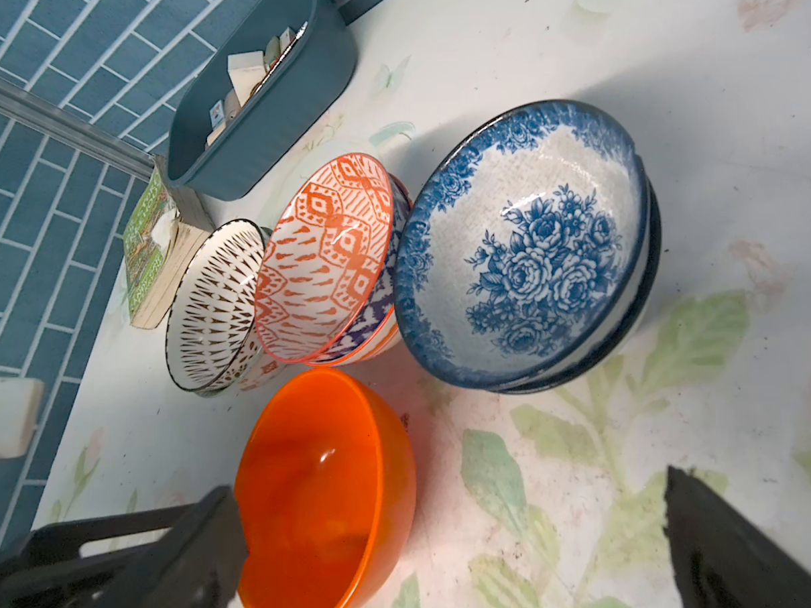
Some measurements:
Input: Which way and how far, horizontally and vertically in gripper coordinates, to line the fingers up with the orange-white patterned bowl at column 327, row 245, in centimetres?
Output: 8.2 to the left; 5.4 down
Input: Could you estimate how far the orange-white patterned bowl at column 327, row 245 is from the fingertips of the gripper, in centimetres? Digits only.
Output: 23.7
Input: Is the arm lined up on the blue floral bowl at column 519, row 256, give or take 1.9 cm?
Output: No.
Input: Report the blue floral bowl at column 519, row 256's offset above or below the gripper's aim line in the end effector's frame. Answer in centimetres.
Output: 2.3 down
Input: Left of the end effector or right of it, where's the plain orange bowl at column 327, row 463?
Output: left
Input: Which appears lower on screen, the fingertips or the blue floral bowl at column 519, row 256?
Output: The fingertips.
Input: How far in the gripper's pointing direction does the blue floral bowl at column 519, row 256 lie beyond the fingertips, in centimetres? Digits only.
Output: 14.5
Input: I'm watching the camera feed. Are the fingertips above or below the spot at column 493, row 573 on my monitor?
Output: Above.
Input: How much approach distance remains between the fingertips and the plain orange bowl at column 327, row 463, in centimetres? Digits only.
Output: 12.9
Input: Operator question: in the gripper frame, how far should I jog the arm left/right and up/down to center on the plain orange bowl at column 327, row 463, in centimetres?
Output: 7.3 to the left; 15.0 down
